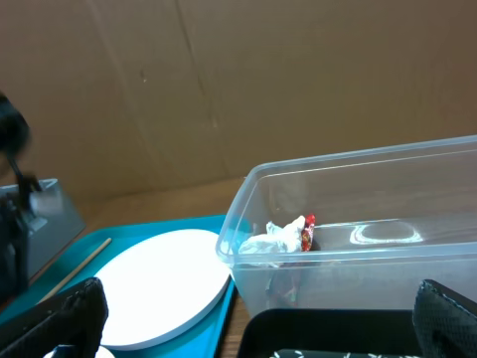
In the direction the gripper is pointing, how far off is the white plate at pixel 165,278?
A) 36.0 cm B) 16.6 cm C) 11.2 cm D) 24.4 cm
D) 24.4 cm
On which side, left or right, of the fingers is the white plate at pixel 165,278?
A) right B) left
B) left
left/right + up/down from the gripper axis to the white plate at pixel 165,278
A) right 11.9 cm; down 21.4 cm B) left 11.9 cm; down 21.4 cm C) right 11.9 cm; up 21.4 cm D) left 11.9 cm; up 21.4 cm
B) left 11.9 cm; down 21.4 cm
